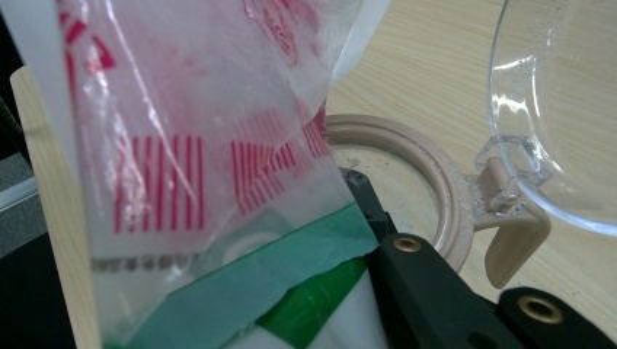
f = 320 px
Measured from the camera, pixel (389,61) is 30.6 cm away.
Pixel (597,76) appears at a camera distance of 26.2 cm.
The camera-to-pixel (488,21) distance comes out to 33.5 cm.
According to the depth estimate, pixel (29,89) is 35.2 cm from the camera.
